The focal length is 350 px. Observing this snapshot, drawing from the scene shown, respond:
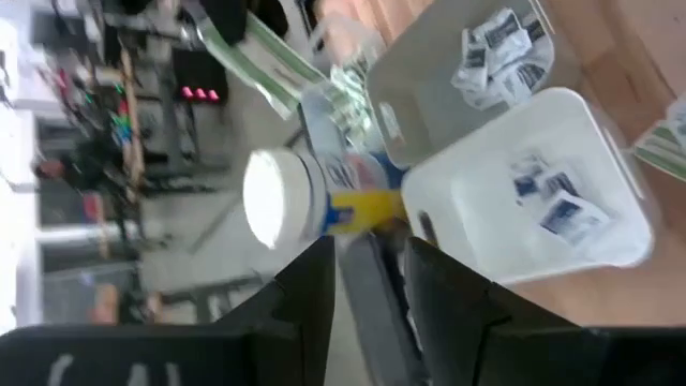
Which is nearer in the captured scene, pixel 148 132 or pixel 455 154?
pixel 455 154

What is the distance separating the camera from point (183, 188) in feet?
12.040

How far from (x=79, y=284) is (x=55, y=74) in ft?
7.608

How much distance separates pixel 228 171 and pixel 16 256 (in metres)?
2.503

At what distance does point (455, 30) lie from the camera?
1.255 ft

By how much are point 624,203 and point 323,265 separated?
0.314 metres

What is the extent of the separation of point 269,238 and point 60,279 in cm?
480.8

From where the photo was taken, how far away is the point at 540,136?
13.18 inches

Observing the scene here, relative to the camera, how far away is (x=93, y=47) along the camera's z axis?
326.8 centimetres

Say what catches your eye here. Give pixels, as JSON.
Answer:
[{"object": "strip", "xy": [263, 59]}]

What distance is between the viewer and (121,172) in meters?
3.395

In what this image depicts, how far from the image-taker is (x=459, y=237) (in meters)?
0.404

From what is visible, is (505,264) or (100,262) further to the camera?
(100,262)

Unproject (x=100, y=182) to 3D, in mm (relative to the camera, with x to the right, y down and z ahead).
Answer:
(-2414, -129, 3389)

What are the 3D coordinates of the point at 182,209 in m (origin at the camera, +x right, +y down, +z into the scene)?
(-2.277, 0.192, 4.850)

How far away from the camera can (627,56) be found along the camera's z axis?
284mm

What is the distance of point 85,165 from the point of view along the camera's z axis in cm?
329.1

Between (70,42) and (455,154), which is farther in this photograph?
(70,42)
